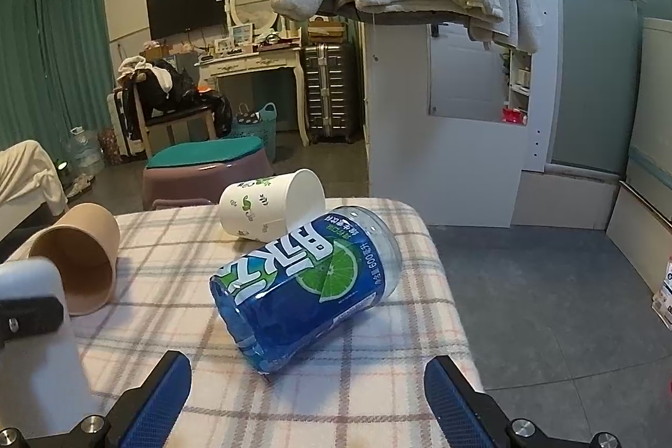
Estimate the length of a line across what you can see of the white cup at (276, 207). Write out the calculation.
Real size ≈ 9.8 cm
Opposite edges: (220, 219), (324, 197)
Apparent size = √((324 - 220)² + (219 - 197)²) = 106 px
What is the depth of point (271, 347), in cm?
16.7
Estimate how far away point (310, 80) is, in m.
2.00
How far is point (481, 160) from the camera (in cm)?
107.7
